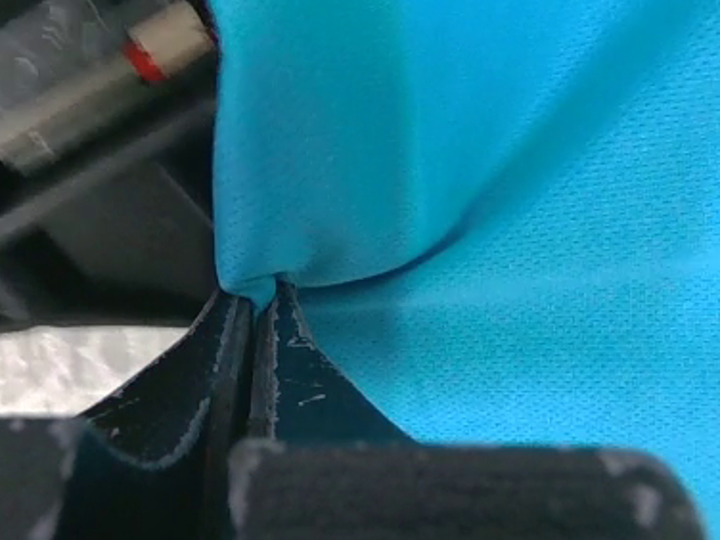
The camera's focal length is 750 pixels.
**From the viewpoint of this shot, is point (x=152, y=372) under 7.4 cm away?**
No

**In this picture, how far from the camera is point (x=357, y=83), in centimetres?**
14.1 cm

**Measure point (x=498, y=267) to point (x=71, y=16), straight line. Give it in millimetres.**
99 mm

